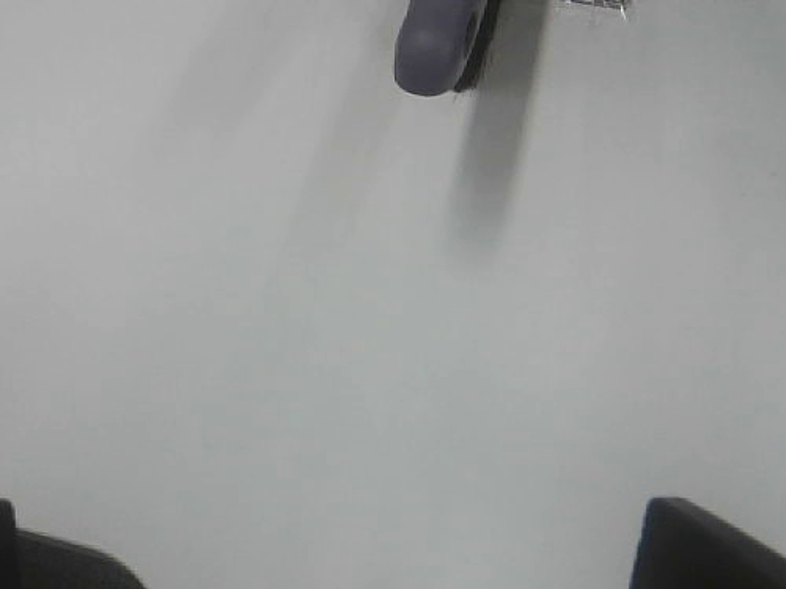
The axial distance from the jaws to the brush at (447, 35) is 21.4cm.
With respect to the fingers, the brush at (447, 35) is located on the right.
